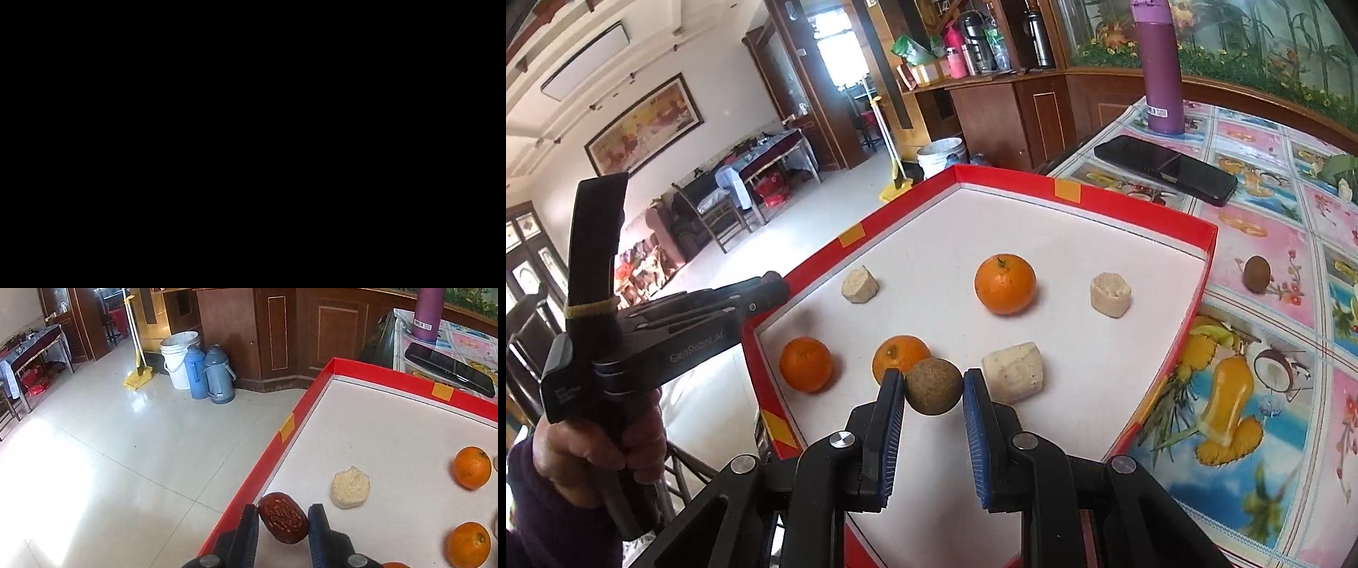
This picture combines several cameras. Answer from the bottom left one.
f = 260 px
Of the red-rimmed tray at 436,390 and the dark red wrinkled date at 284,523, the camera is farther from the red-rimmed tray.
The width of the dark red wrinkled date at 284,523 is 2 cm.
